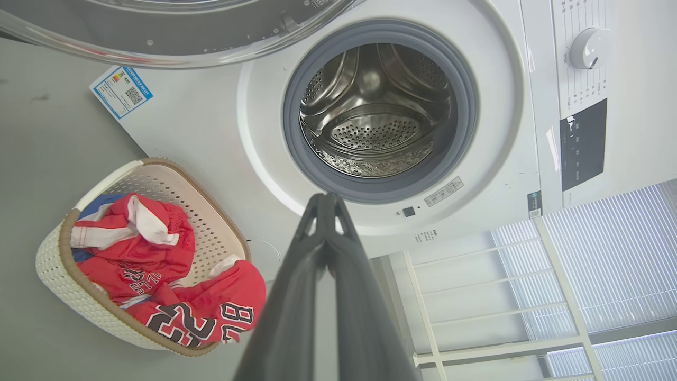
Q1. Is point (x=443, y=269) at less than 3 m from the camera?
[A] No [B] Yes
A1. [B] Yes

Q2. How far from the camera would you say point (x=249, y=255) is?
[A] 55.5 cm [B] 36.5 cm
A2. [A] 55.5 cm

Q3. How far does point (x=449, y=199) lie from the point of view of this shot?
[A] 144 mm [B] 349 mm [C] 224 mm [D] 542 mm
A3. [D] 542 mm

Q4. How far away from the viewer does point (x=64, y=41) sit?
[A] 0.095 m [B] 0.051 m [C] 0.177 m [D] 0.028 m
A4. [C] 0.177 m

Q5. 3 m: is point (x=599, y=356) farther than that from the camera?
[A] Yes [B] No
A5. [B] No

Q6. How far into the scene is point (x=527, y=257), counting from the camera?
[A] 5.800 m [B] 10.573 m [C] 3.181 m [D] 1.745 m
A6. [D] 1.745 m

